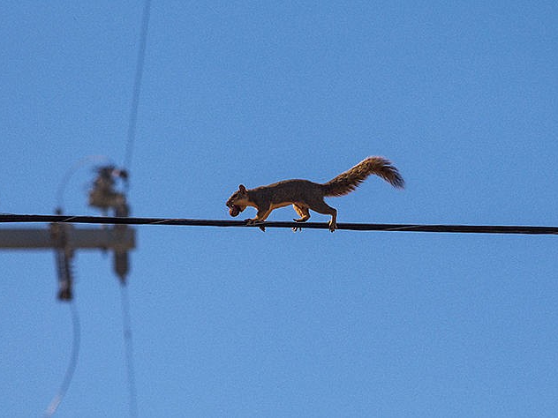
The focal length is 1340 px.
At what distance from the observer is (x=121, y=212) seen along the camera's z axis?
35485 mm

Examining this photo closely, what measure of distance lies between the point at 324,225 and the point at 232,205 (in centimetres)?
121

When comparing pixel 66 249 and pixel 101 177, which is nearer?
pixel 101 177

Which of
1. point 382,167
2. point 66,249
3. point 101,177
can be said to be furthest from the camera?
point 66,249

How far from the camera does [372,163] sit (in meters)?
13.0

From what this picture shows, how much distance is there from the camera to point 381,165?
513 inches

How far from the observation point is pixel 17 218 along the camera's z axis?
11.1 m

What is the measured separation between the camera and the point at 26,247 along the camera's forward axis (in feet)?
131

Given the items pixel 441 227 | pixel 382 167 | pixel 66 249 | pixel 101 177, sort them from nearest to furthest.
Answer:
pixel 441 227, pixel 382 167, pixel 101 177, pixel 66 249

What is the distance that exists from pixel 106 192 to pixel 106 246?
8101 mm

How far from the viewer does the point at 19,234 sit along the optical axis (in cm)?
4056

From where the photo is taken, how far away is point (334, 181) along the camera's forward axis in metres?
12.9

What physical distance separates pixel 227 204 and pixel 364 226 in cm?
197

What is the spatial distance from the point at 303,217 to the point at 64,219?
8.18 feet

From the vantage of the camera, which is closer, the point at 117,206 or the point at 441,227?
the point at 441,227

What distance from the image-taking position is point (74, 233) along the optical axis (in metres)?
41.8

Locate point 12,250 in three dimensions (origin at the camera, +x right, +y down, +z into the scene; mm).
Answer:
(-7924, 1222, 40000)

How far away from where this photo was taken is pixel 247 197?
12361mm

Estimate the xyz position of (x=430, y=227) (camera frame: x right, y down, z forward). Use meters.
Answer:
(1.24, 0.15, 10.97)

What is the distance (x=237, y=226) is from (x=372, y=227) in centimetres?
127

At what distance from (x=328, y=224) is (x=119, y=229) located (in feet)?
98.8

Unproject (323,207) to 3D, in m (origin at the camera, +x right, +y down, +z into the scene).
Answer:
(0.41, -0.01, 12.41)

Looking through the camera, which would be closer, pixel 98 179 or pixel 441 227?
pixel 441 227
